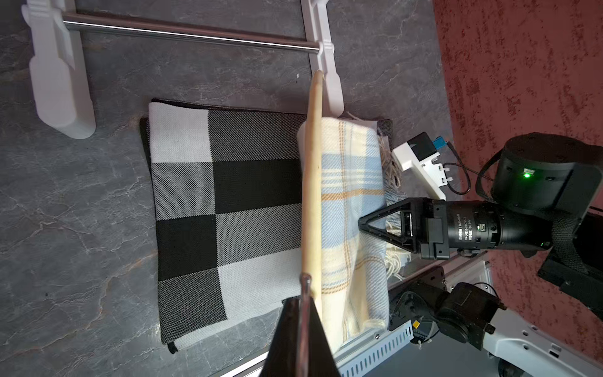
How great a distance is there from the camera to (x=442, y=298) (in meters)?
0.405

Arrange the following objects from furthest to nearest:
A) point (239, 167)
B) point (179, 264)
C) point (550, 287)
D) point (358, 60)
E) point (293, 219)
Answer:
1. point (550, 287)
2. point (358, 60)
3. point (293, 219)
4. point (239, 167)
5. point (179, 264)

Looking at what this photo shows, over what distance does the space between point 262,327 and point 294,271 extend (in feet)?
0.313

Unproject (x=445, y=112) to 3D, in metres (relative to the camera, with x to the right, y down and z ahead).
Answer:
(0.396, -0.189, 0.573)

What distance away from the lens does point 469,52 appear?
1.880ft

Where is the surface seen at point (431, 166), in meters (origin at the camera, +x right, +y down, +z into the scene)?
(0.171, -0.024, 0.273)

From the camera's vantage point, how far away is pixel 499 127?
542 millimetres

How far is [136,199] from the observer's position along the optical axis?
28.6 cm

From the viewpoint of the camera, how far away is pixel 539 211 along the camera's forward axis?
0.685ft

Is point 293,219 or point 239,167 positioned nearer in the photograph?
point 239,167

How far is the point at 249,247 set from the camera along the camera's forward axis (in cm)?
33.5

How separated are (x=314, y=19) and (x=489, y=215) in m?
0.391

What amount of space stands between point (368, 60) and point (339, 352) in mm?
563

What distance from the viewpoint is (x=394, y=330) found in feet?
1.490

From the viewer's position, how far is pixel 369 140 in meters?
0.316

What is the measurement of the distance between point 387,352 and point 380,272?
268 millimetres

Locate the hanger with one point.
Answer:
(312,182)

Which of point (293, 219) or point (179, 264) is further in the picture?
point (293, 219)
